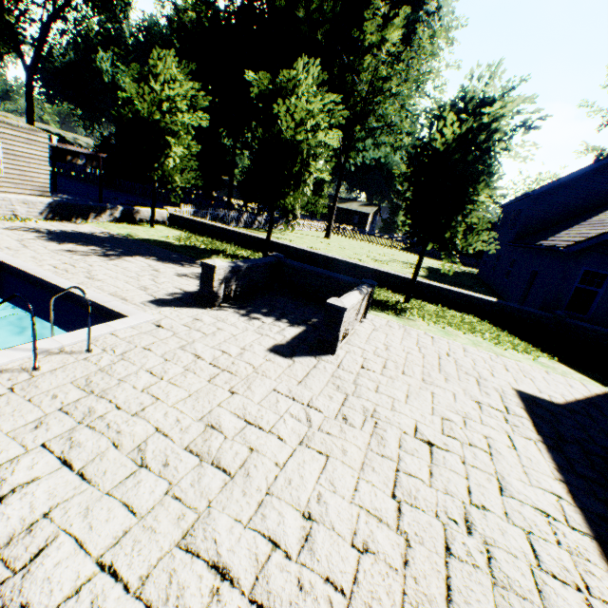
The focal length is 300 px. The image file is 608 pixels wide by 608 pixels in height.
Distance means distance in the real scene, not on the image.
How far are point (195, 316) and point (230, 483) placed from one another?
419cm

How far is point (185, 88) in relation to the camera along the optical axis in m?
14.0

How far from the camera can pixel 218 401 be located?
412 centimetres

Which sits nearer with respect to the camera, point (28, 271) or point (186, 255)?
point (28, 271)

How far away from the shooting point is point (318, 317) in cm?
823

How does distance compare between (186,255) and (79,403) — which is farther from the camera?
(186,255)

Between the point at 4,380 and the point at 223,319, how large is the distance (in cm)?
364

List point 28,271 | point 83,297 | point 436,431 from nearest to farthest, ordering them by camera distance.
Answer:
point 436,431, point 83,297, point 28,271

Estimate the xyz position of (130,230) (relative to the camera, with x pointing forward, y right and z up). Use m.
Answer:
(14.27, -8.14, 3.45)

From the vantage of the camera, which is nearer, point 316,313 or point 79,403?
point 79,403

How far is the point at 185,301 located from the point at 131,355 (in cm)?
272

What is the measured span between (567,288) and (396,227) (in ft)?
191

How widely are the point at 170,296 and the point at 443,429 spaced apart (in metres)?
6.36

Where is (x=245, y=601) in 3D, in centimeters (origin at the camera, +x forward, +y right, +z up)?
(216, -41, -211)

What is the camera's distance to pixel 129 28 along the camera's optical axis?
228 feet

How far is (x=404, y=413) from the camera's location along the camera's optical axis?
15.7 ft

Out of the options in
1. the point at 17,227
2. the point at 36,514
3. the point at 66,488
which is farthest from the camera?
the point at 17,227

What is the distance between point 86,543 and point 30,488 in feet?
2.53

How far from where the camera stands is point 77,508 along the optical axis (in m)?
2.49

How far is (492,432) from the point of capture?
15.8 ft

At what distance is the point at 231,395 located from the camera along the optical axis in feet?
14.1

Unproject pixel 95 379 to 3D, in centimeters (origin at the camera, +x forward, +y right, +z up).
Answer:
(401, -275, -100)

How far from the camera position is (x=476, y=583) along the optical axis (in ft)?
8.54
